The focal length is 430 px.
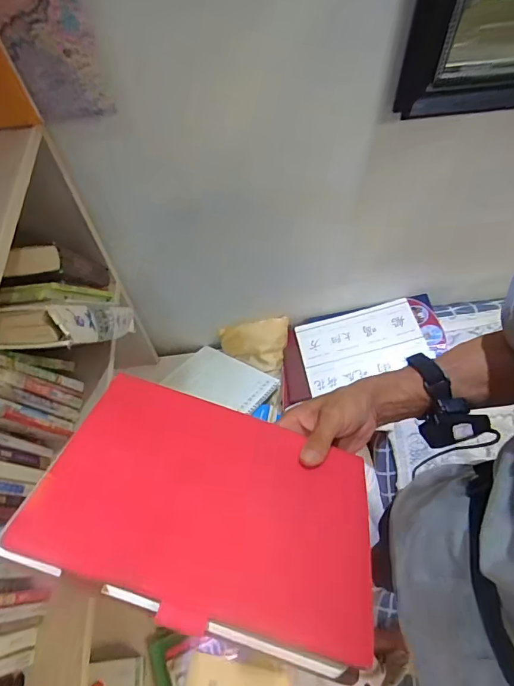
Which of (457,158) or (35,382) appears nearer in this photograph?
(35,382)

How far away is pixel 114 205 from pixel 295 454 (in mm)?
572

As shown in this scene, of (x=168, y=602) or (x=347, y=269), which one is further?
(x=347, y=269)

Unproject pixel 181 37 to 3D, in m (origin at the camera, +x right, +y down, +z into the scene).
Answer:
(-0.091, -0.370, 0.516)

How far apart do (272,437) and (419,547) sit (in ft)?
0.791

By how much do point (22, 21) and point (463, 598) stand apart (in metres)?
0.793

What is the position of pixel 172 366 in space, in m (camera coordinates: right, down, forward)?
(-0.234, 0.065, 1.172)

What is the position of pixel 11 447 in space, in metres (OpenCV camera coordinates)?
(-0.337, 0.143, 0.583)

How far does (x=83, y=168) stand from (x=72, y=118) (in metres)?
0.097

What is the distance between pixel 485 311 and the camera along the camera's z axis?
107.1 centimetres

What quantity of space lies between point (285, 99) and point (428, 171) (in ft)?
1.062

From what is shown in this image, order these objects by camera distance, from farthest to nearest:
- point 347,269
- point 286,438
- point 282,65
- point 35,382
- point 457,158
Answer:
1. point 347,269
2. point 457,158
3. point 35,382
4. point 282,65
5. point 286,438

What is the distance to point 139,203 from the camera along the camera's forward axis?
0.773 metres

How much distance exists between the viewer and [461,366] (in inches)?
18.59

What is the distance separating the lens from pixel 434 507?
0.513m

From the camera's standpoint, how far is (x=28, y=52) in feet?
1.688

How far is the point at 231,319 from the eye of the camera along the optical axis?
3.621ft

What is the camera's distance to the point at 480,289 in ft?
3.541

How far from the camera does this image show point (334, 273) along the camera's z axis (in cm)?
102.0

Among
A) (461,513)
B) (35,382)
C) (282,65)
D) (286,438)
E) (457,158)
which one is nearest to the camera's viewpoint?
(286,438)

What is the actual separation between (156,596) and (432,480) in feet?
1.345

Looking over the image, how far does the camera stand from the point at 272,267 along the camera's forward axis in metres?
0.981

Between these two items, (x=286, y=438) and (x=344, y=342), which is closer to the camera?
(x=286, y=438)
